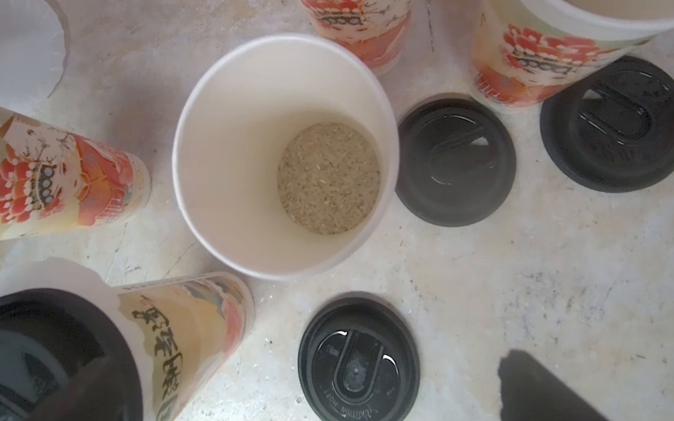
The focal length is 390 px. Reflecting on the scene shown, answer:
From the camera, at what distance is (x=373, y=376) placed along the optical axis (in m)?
0.292

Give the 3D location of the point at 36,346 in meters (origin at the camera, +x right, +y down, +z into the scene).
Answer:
(-0.109, 0.045, 0.138)

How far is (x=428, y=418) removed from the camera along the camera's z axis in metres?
0.306

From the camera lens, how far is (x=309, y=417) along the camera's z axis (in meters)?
0.317

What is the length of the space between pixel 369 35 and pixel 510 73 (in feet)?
0.263

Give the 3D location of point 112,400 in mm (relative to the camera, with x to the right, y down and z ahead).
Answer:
(-54, 42, 94)

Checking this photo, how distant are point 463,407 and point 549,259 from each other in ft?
0.380

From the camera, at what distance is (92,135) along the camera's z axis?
345mm

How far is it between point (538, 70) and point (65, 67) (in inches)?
15.71

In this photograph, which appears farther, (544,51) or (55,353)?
(544,51)

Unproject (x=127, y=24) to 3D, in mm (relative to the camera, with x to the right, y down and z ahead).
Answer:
(-200, -165, 343)

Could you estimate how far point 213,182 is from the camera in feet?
0.577

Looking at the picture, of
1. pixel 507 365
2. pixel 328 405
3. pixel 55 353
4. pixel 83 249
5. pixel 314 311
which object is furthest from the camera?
pixel 83 249

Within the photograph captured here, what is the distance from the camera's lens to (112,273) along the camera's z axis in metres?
0.341

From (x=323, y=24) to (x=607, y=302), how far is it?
0.259 metres

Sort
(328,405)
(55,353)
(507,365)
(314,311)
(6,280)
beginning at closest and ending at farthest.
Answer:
(507,365) → (55,353) → (6,280) → (328,405) → (314,311)

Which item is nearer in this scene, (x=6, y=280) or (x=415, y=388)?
(x=6, y=280)

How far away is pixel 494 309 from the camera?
0.301 m

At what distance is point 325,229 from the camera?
0.258 meters

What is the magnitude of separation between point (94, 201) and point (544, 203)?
32.5 centimetres

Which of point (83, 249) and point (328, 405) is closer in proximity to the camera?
point (328, 405)

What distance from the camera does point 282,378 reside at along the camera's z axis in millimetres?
320

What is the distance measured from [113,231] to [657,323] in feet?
1.379
